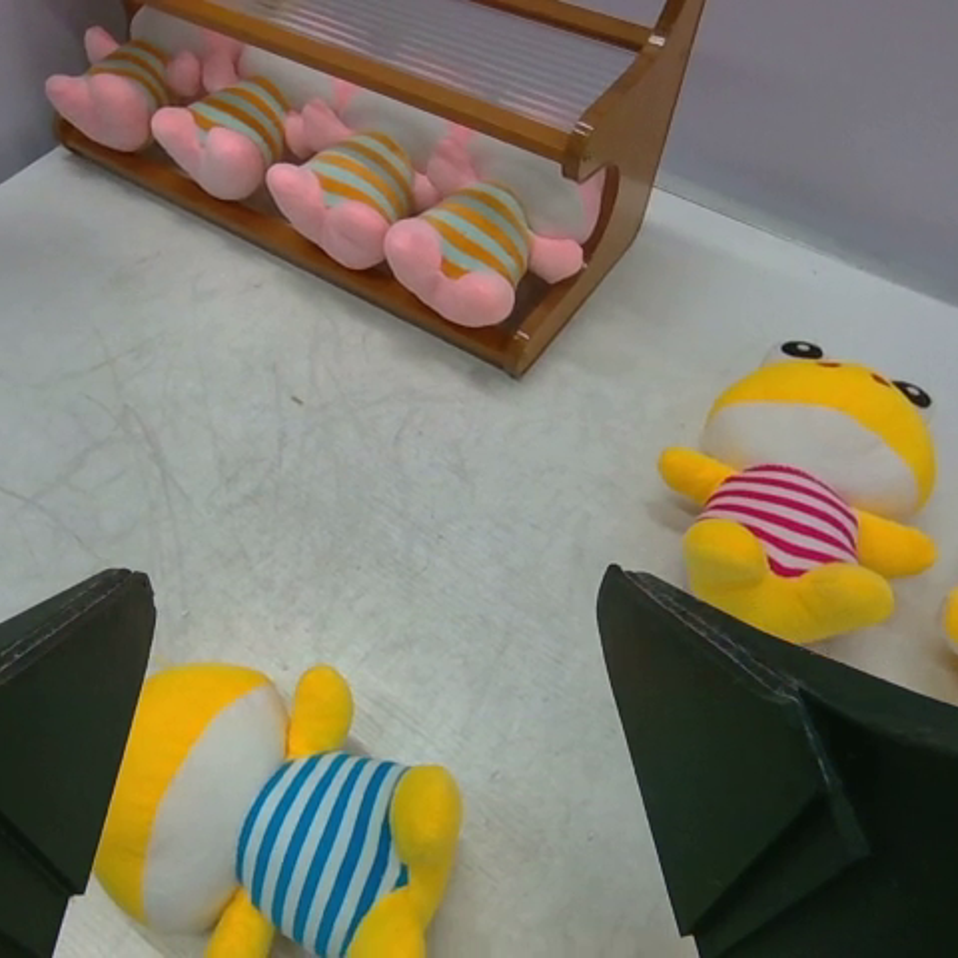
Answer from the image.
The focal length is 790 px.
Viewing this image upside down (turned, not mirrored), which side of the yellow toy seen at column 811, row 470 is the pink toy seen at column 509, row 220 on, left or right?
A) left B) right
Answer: B
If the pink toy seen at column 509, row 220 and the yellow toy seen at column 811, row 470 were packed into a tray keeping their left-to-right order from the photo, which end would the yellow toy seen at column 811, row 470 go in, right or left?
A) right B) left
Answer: A
